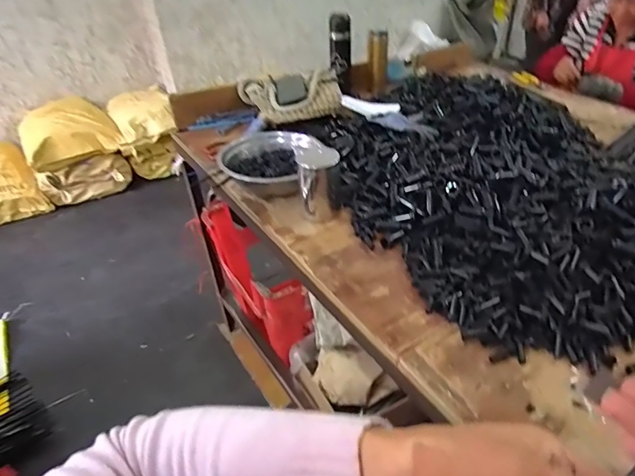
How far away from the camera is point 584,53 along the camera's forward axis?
1.443 meters

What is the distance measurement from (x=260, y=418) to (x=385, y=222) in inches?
19.87

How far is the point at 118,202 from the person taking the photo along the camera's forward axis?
2194 mm

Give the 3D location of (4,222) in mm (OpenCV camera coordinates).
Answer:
(-1347, -64, 2062)

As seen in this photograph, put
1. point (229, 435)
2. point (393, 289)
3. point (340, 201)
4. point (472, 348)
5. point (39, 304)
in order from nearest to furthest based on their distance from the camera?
point (229, 435), point (472, 348), point (393, 289), point (340, 201), point (39, 304)

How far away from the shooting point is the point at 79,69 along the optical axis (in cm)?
241.8

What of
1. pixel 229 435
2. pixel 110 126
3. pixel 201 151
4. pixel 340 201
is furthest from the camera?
pixel 110 126

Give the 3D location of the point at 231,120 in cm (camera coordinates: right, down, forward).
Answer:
(-22.0, -31.0, 117.6)

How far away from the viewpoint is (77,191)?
216.8cm

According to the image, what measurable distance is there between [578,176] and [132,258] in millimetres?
1682

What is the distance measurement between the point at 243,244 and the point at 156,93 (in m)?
1.704

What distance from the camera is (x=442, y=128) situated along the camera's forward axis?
1.027 m

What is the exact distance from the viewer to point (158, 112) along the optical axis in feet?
7.465

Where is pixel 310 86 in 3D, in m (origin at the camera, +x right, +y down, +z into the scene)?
(-0.013, -0.394, 1.134)

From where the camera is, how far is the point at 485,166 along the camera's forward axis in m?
0.791

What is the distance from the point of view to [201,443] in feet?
1.036

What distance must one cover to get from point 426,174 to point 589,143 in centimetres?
48.7

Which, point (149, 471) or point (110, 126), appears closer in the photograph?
point (149, 471)

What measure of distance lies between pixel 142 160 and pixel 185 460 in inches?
84.02

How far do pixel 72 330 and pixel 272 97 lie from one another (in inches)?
44.23

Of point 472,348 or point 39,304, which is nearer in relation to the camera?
point 472,348

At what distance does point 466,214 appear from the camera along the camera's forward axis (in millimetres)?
717

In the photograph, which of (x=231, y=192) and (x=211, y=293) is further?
(x=211, y=293)
